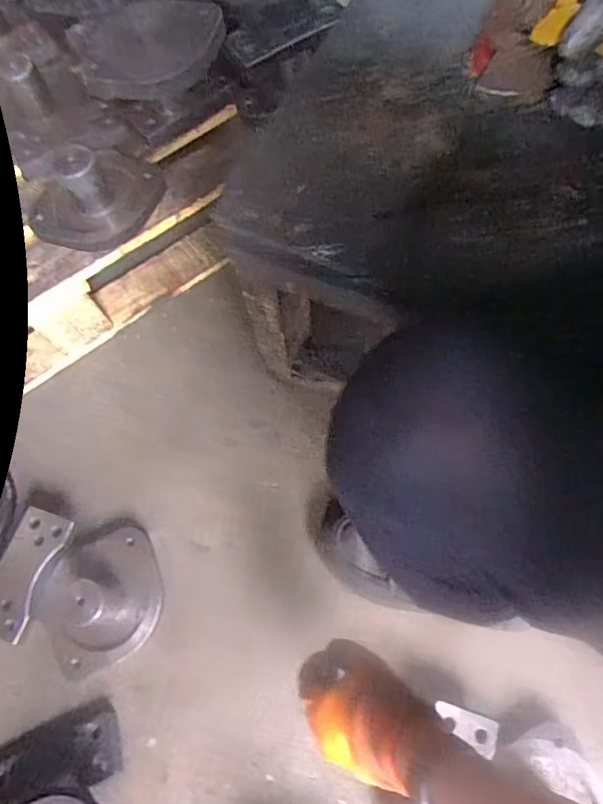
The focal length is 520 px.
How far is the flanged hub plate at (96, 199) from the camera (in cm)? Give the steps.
Opposite edges: (43, 182), (147, 222)
Real size ≈ 13.6 cm
Apparent size = √((147 - 43)² + (222 - 182)²) = 111 px
Depth = focal length × real size / apparent size = 520 × 13.6 / 111 = 63.7 cm
